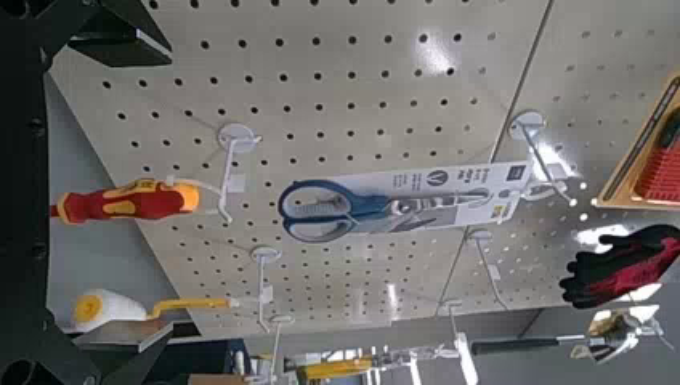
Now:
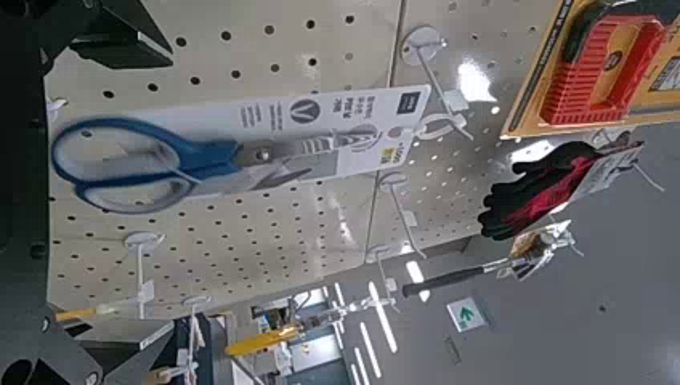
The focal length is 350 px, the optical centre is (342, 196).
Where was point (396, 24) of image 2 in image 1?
[509, 108]
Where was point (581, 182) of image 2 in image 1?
[671, 264]
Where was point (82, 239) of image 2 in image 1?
[224, 244]
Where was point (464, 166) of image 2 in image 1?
[546, 233]
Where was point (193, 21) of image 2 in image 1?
[364, 93]
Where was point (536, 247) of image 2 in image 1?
[618, 329]
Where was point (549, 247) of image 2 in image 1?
[633, 331]
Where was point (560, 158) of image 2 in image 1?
[649, 235]
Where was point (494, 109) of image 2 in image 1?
[582, 185]
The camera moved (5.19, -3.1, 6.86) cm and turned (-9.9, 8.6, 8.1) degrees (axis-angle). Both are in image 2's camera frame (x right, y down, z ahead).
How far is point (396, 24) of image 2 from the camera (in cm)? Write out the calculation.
Match in image 1: (509, 108)
Lens distortion: small
Without the rotation = (509, 108) rotated by (9.9, -8.6, -8.1) degrees = (439, 28)
Disparity in x = 439 − 396 = 43 px
Pixels from centre = 439 − 342 = 97 px
Depth = (focal length × move right − pixels from centre × move ahead) ÷ disparity = (350 × 5.19 − 97 × 6.86) ÷ 43 = (1816.5 − 665.42) ÷ 43 = 1151.08 ÷ 43 = 26.8 cm
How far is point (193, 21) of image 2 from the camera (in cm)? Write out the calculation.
Match in image 1: (364, 93)
Lens distortion: small
Without the rotation = (364, 93) rotated by (9.9, -8.6, -8.1) degrees = (291, 24)
Disparity in x = 291 − 193 = 98 px
Pixels from centre = 291 − 342 = -51 px
Depth = (focal length × move right − pixels from centre × move ahead) ÷ disparity = (350 × 5.19 − (-51) × 6.86) ÷ 98 = (1816.5 − (-349.86)) ÷ 98 = 2166.36 ÷ 98 = 22.1 cm
